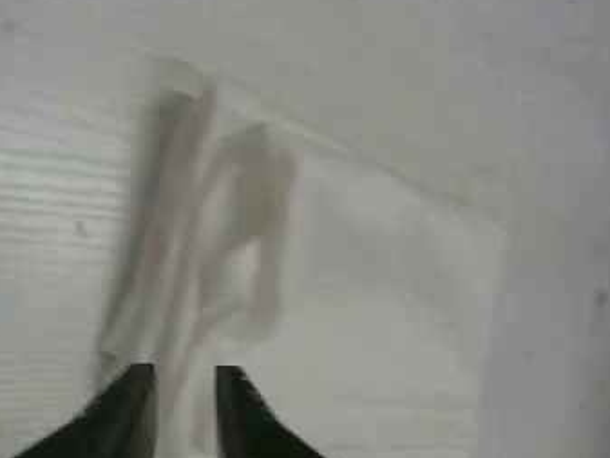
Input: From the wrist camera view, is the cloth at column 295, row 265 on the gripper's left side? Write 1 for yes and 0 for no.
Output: 0
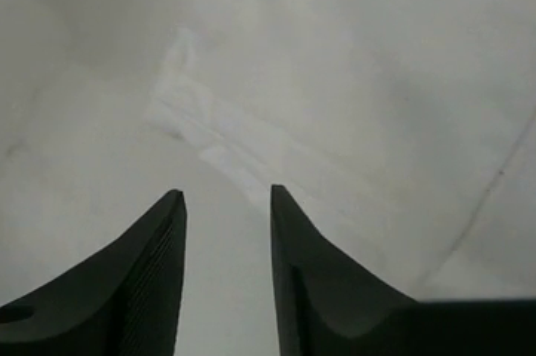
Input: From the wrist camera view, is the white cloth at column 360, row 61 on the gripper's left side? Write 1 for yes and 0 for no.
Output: 0
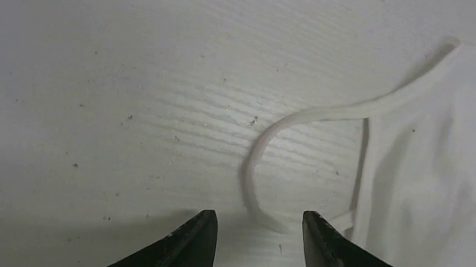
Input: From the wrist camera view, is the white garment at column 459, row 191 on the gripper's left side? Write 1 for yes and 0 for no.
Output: 0
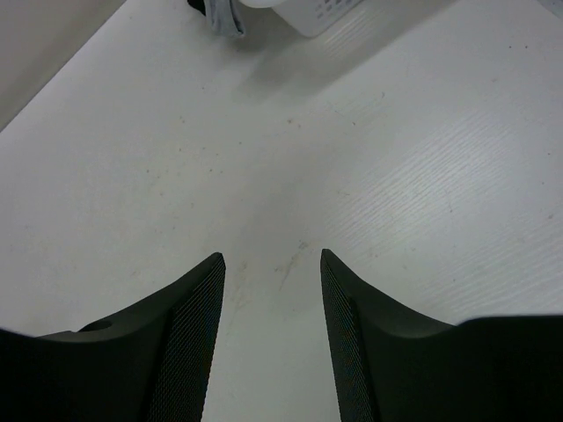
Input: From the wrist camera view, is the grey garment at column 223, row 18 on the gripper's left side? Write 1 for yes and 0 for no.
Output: 1
